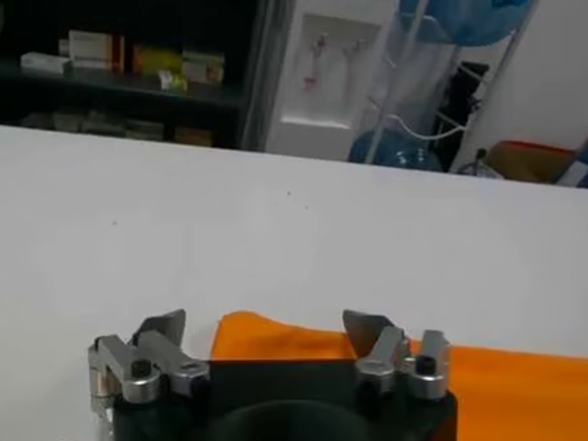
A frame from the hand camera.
How much distance lies between the surface at (264, 156) and the surface at (193, 67), point to point (centimetres)? The surface at (264, 156) and the surface at (193, 67) are 121.9cm apart.
I need to know which of the surface at (193, 67) and the surface at (264, 156) is farther from the camera. Between the surface at (193, 67) and the surface at (264, 156), the object deeper in the scene is the surface at (193, 67).
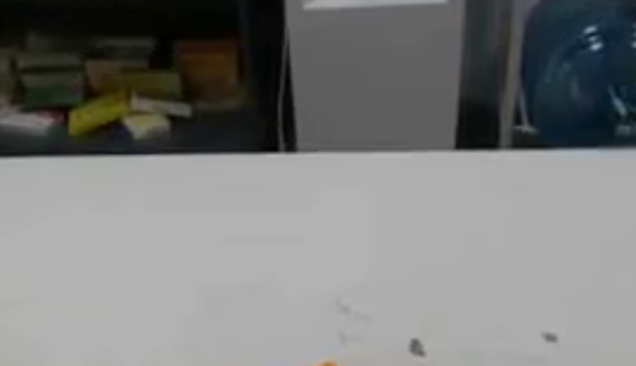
How much distance lies between the surface at (485, 58) and the surface at (167, 58), point to point (centimetres)? The surface at (485, 58) and the surface at (167, 58) are 69.9cm apart.
I need to know which of the surface at (411, 27) and the surface at (191, 115) is farther from the camera. Between the surface at (411, 27) and the surface at (191, 115), the object deeper in the scene is the surface at (191, 115).
